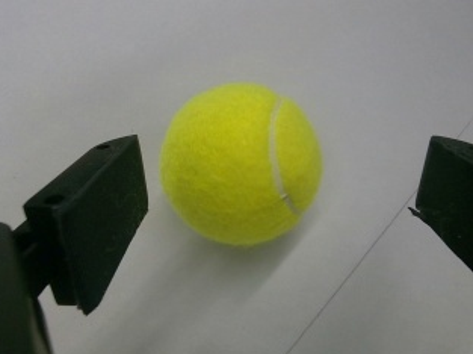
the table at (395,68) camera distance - 22 cm
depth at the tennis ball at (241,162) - 11 cm
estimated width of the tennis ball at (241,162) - 6 cm
